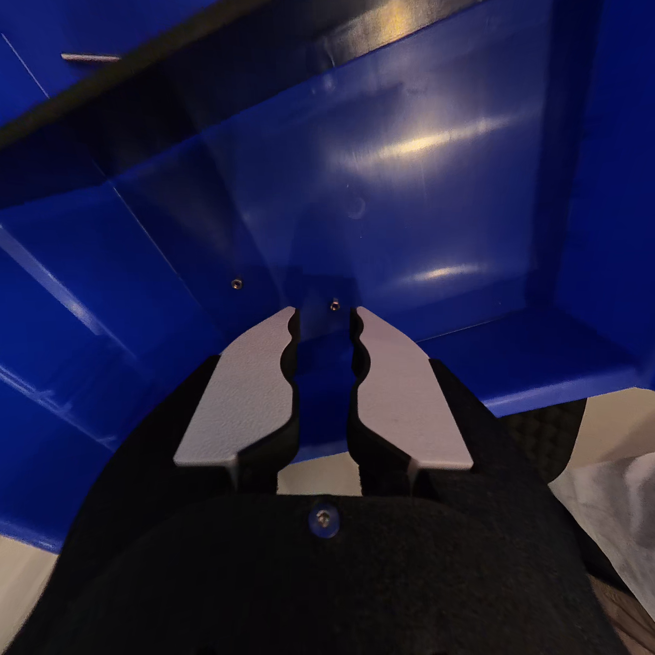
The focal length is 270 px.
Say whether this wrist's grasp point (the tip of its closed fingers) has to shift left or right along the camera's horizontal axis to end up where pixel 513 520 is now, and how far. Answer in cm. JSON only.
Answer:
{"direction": "right", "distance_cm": 3.7}

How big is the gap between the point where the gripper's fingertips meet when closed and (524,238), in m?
0.10

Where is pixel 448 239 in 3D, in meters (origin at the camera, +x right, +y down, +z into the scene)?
(0.057, -0.042, 0.130)

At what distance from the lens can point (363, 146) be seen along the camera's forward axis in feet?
0.35

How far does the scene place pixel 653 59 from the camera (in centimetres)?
8.0

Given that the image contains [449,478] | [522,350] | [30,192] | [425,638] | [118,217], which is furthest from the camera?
[522,350]

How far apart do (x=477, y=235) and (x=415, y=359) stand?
76mm

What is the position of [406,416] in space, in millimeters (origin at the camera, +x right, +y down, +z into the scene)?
(21, 24, 74)

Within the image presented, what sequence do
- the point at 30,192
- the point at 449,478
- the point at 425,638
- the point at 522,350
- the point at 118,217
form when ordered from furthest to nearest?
the point at 522,350 → the point at 118,217 → the point at 30,192 → the point at 449,478 → the point at 425,638

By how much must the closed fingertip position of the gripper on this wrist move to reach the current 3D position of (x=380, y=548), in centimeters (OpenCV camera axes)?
(1.0, 4.5, -9.8)

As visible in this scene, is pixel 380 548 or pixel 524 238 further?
pixel 524 238

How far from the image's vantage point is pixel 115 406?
0.09m

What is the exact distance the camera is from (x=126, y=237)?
11.2 cm

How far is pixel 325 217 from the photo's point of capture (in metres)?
0.12

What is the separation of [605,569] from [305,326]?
66.8cm

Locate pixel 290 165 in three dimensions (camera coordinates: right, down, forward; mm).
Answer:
(-15, -65, 110)

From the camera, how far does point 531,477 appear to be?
0.200ft

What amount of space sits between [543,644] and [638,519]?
484 millimetres

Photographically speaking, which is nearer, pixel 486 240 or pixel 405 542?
pixel 405 542

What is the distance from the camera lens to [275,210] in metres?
0.12

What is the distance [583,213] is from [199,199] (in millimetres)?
164

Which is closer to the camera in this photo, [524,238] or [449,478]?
[449,478]

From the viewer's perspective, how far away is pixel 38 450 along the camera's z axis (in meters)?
0.07

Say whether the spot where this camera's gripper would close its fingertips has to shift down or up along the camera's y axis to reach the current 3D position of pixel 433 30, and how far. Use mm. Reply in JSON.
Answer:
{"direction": "up", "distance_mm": 89}

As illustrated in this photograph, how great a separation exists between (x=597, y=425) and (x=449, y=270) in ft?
0.69

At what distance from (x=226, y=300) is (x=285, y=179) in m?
0.07

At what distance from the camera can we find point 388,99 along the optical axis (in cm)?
10.0
